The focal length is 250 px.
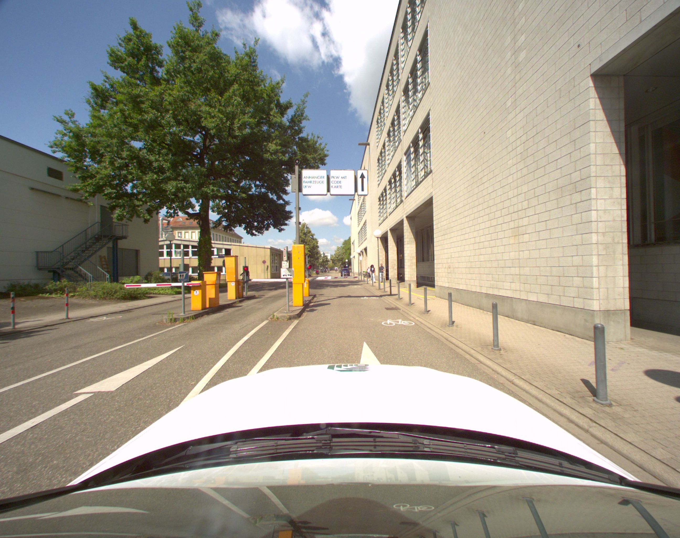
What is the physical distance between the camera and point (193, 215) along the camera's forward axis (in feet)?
68.1

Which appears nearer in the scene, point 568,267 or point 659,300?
point 568,267

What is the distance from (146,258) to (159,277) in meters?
4.85

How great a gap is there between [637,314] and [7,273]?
86.0ft

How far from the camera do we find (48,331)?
22.9 ft

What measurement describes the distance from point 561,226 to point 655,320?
11.1 feet

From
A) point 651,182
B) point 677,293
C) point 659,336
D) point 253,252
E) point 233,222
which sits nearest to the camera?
point 659,336

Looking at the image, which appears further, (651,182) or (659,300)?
(651,182)

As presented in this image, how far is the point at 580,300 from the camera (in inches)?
192

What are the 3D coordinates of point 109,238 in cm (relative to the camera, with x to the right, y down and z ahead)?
(-1786, -220, 1927)

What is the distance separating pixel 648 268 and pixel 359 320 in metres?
6.98

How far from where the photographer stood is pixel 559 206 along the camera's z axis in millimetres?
5247

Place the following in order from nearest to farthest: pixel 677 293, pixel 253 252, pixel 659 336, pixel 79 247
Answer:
pixel 659 336, pixel 677 293, pixel 79 247, pixel 253 252

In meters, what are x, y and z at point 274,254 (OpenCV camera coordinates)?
(-11.66, -2.18, 42.29)

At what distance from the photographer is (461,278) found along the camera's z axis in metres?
9.57

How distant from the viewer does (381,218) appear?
26112mm

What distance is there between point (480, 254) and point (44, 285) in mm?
21191

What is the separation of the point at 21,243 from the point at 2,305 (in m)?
6.97

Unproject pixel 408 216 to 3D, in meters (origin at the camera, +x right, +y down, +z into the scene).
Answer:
(4.24, -3.34, 16.95)

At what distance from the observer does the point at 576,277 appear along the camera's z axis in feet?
16.3

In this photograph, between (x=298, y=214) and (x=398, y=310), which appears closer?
(x=398, y=310)

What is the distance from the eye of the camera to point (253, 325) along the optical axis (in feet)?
22.6

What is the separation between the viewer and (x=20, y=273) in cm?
1415
